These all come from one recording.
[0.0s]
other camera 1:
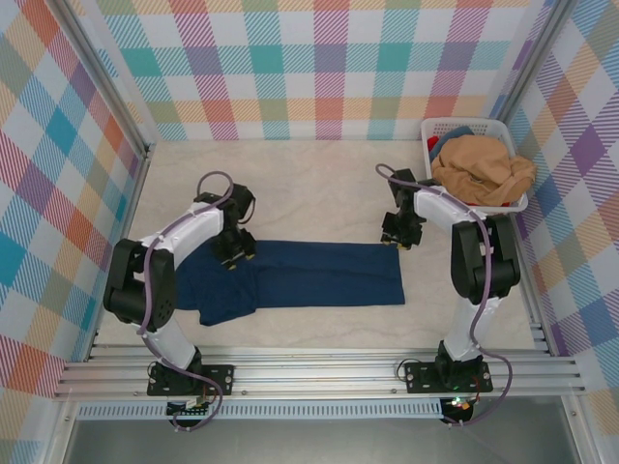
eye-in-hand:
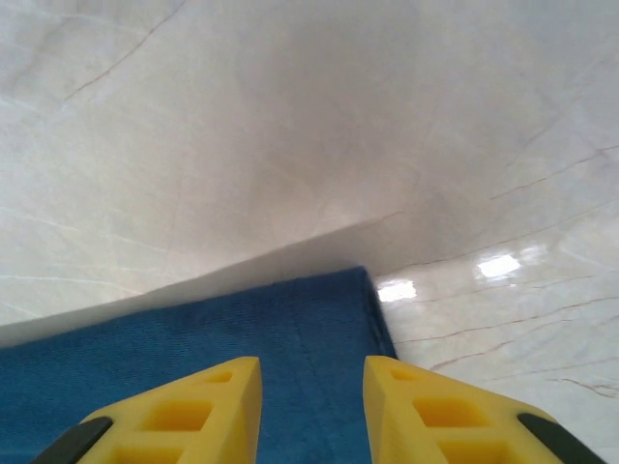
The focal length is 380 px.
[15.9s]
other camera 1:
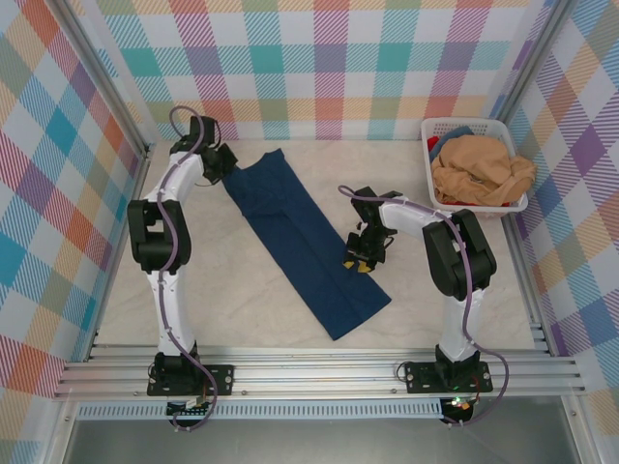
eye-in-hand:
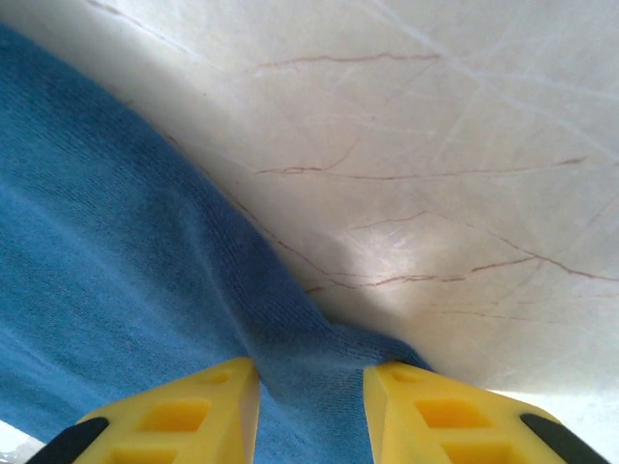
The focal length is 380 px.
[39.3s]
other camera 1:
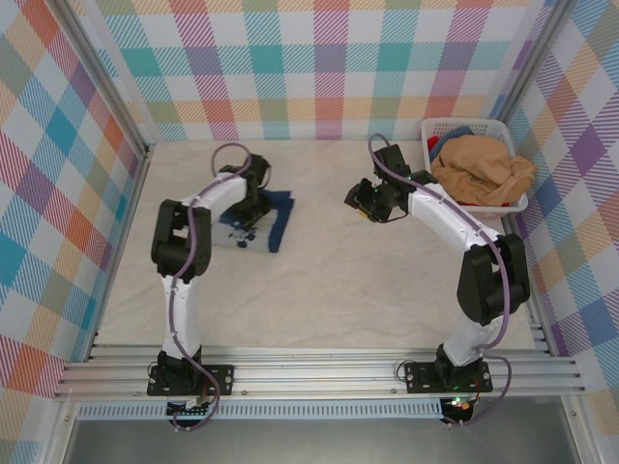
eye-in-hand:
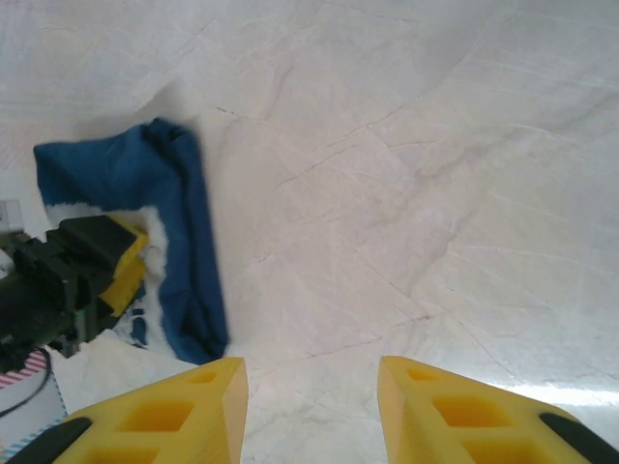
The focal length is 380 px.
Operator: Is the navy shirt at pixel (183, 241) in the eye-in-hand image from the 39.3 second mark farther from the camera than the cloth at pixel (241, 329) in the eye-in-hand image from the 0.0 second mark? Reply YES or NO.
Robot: YES
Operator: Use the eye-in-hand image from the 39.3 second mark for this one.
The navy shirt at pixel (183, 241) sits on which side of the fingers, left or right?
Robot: left
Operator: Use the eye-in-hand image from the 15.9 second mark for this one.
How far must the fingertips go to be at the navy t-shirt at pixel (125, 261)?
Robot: 50 mm
